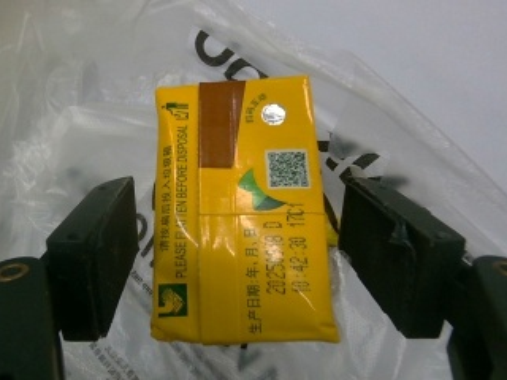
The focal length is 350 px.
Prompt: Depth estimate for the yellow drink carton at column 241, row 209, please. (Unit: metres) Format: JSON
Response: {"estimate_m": 0.077}

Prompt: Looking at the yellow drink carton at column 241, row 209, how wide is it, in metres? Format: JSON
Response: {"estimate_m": 0.040}

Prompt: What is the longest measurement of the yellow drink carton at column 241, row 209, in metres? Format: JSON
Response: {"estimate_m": 0.062}

